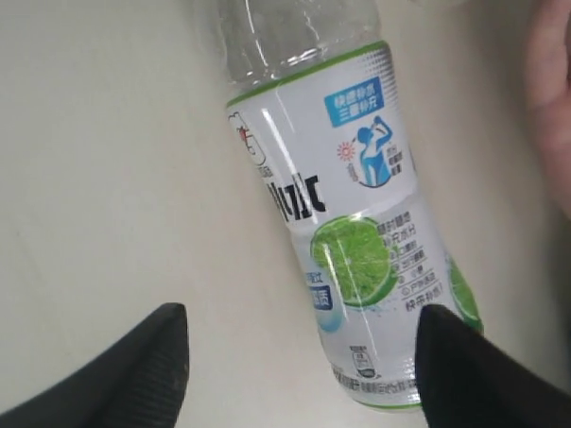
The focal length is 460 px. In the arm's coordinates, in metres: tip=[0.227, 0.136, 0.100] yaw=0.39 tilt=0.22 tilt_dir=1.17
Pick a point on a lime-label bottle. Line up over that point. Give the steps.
Lime-label bottle: at (350, 236)
Spot straight below the gripper: (264, 228)
Offset right in the image ≈ 0.026 m
Offset up in the image ≈ 0.012 m
Image right, in the arm's axes = (cos(yaw), sin(yaw)) = (cos(0.39), sin(0.39)) = (0.925, 0.380)
Image up, in the arm's axes = (-sin(yaw), cos(yaw)) = (-0.380, 0.925)
Move = offset right × image right + offset up × image up = 0.026 × (0.925, 0.380) + 0.012 × (-0.380, 0.925) = (0.019, 0.021) m
Goal = tip + move = (0.227, 0.136) + (0.019, 0.021) = (0.246, 0.157) m
Distance to move = √(0.019² + 0.021²) = 0.028 m
Lined up before moving (within 0.02 m)? 0.028 ≥ 0.02, so no
